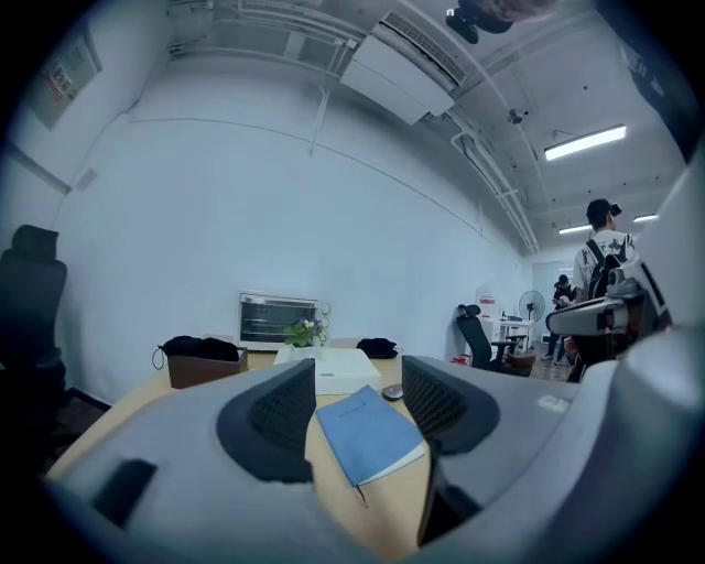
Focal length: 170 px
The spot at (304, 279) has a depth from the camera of 97 cm.
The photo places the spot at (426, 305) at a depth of 146 cm.
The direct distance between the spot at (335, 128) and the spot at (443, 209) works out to 141 cm.
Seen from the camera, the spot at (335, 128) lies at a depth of 111 cm.
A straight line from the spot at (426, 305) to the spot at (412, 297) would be 21 cm long.
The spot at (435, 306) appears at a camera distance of 152 cm.
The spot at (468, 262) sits 192 cm from the camera.
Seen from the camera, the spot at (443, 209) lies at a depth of 172 cm.
